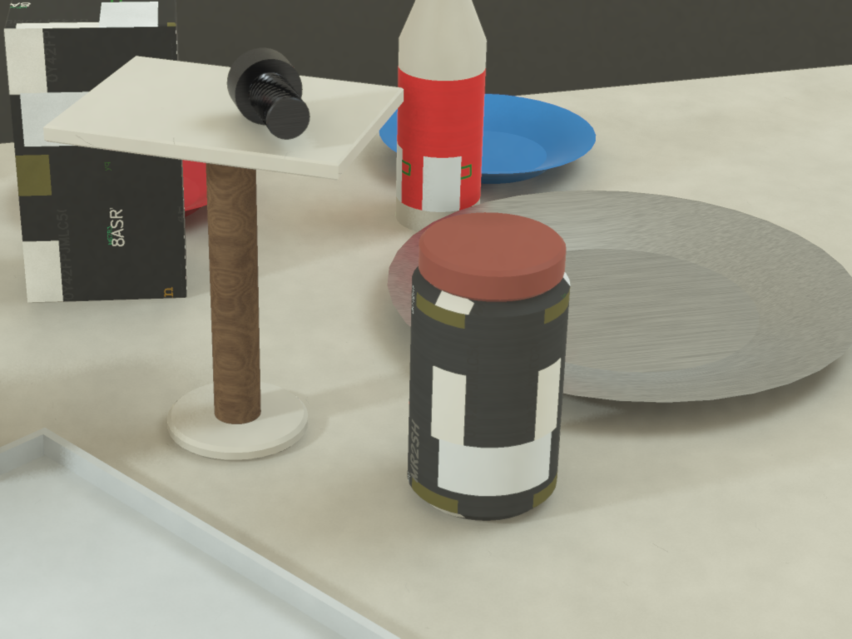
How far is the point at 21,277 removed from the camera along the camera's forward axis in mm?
1055

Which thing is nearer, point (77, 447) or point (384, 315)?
point (77, 447)

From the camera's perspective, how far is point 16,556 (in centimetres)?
80.1

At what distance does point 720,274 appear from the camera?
1.071m

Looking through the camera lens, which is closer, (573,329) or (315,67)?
(573,329)

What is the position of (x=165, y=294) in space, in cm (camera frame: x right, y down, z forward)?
(-14.8, -1.4, 103.3)

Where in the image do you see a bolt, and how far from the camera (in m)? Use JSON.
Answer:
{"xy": [269, 92], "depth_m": 0.782}

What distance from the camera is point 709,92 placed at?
136.1cm

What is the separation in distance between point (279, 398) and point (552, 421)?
16.2 cm

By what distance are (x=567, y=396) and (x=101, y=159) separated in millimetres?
286

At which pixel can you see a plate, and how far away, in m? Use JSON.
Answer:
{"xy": [677, 295], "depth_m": 1.045}

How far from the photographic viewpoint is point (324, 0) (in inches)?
148.86

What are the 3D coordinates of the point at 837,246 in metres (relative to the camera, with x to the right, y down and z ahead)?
(0.255, -0.045, 1.120)

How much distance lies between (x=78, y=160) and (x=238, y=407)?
0.190 metres

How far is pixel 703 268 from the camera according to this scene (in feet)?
3.539

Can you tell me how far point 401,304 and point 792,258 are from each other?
0.243m

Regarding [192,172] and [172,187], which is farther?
[192,172]

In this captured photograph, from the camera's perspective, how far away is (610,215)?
3.686 feet

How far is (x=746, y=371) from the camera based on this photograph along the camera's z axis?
3.117 feet
